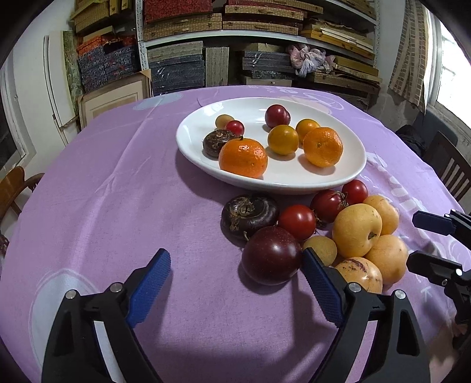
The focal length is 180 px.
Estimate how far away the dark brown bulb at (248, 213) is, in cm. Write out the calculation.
Physical size ≈ 4.7 cm
Opposite edges: (224, 228), (273, 199)
Apparent size = √((273 - 224)² + (228 - 199)²) = 57 px
Depth = focal length × physical size / apparent size = 180 × 4.7 / 57 = 14.8 cm
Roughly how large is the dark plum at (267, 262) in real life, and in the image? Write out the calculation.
Physical size ≈ 3.9 cm
Opposite edges: (256, 282), (287, 231)
Apparent size = √((287 - 256)² + (282 - 231)²) = 60 px
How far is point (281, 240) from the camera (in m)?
0.110
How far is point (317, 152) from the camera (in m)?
0.181
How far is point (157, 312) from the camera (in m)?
0.105
